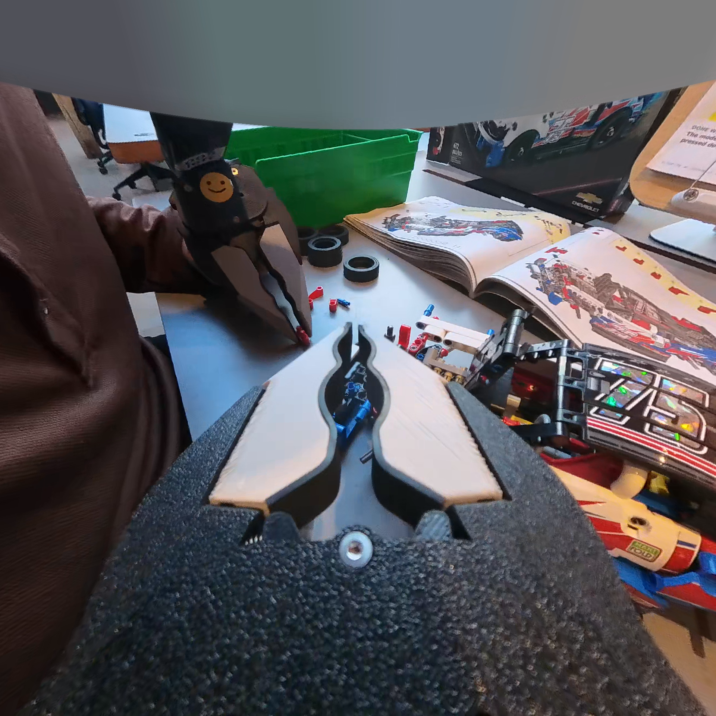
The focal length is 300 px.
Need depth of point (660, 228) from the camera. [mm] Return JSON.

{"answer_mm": 449}

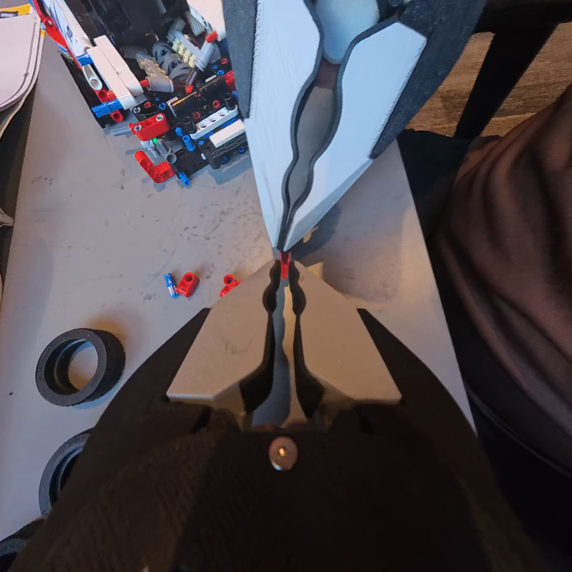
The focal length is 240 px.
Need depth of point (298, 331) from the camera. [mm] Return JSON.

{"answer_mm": 87}

